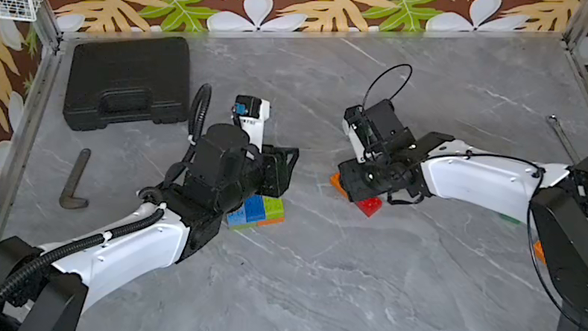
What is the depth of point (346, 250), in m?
0.924
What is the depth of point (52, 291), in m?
0.447
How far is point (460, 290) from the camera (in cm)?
87.8
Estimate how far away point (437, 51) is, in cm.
121.5
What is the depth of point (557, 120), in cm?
109.0
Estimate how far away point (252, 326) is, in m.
0.846
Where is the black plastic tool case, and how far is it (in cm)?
(104, 83), 105.5 cm
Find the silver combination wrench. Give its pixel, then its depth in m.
(552, 118), 1.091 m
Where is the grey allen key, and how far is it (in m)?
(68, 198), 0.973 m
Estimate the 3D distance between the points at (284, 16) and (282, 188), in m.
0.551
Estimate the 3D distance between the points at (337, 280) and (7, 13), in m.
0.661
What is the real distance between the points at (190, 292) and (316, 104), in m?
0.436
